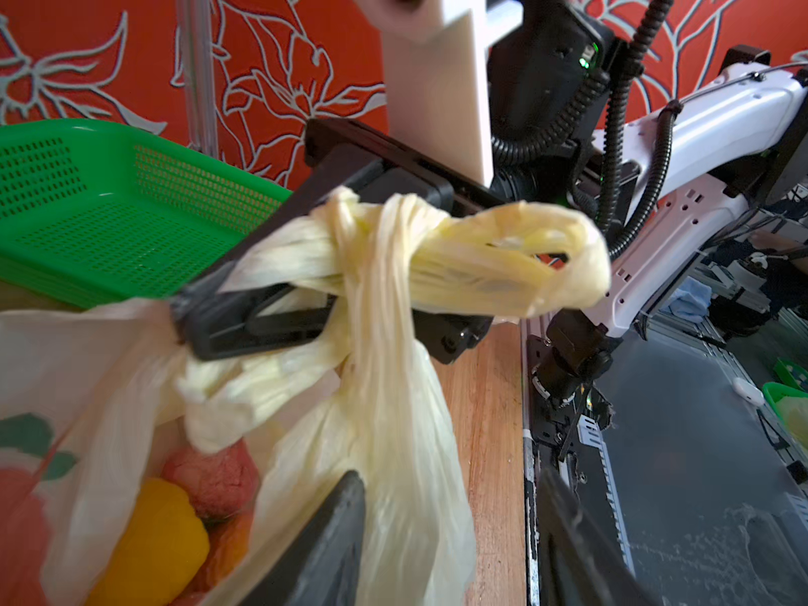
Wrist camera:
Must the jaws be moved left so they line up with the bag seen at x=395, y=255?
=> yes
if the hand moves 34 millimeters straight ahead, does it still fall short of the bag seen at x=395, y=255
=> no
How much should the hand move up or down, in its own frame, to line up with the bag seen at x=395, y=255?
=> up: 55 millimeters
